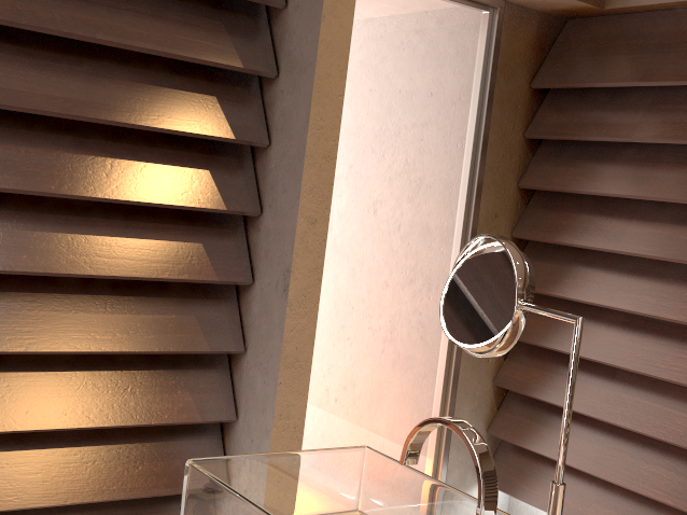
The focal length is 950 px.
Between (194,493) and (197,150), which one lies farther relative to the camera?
(197,150)

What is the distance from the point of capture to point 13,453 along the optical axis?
2.36 meters

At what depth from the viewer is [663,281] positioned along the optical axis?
123 inches

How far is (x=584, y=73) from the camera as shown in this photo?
3.39 meters

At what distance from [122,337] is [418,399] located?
1380 millimetres

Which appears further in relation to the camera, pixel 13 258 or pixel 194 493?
pixel 13 258

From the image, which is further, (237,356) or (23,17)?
(237,356)

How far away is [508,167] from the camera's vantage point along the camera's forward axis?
357 centimetres

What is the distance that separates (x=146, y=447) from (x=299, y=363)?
464 millimetres

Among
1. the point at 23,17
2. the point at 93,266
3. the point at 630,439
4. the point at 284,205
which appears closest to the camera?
the point at 23,17

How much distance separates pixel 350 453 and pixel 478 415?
82.8 inches

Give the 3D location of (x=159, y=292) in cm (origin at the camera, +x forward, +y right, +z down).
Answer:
(255, -49, 9)

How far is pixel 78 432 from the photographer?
97.4 inches

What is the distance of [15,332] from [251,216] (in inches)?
27.7

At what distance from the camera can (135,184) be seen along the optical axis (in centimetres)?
241

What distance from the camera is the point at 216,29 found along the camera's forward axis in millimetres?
2511

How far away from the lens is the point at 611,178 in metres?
3.28

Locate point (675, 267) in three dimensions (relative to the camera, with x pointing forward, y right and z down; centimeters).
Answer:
(312, 109, 3)

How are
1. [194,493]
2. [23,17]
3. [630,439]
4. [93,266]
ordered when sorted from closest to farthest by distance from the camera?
1. [194,493]
2. [23,17]
3. [93,266]
4. [630,439]

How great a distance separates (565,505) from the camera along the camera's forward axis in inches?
132

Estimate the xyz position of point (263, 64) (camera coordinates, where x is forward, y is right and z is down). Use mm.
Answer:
(2558, -216, -521)

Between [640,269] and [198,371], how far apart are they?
154cm

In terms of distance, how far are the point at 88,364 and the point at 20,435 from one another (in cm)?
23
